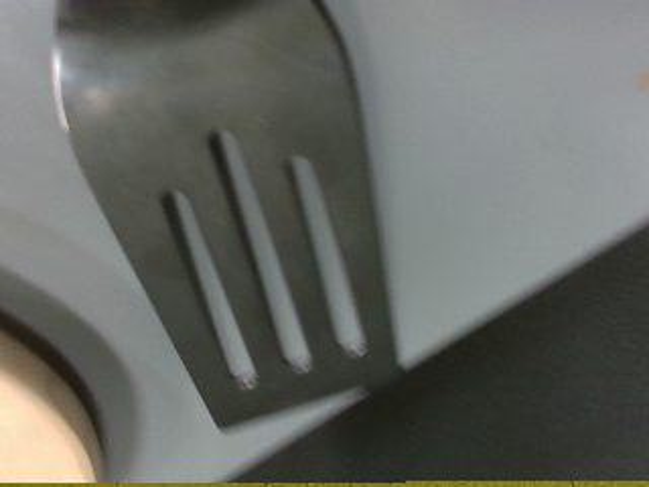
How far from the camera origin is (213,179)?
0.101 m

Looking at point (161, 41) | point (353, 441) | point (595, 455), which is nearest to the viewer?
point (161, 41)

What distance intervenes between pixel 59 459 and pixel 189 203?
5.0 centimetres

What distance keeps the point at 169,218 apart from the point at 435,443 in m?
0.232

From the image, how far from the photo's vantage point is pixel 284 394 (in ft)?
0.440

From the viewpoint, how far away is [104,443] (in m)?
0.134

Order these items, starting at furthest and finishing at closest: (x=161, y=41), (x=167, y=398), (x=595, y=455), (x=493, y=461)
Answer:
(x=493, y=461), (x=595, y=455), (x=167, y=398), (x=161, y=41)

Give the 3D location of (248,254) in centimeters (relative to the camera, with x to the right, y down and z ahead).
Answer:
(-1.5, 0.2, 11.2)

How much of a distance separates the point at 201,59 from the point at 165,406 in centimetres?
7.6

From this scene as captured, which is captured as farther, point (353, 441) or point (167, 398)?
point (353, 441)

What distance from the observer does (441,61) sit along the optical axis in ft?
0.324

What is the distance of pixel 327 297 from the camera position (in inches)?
4.78

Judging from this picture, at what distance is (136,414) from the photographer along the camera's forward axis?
13.1 centimetres

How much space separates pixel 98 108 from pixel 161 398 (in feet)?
0.212

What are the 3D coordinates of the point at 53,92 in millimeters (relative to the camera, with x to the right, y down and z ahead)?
(-41, -22, 91)

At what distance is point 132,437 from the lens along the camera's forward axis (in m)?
0.134

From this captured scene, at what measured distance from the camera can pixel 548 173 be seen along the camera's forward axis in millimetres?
115

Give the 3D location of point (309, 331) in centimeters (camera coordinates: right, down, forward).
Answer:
(-0.5, 1.8, 12.5)

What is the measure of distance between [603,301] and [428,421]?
102 mm

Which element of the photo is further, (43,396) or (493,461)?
(493,461)

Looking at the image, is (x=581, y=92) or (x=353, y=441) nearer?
(x=581, y=92)

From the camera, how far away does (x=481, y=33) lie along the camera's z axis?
97 millimetres
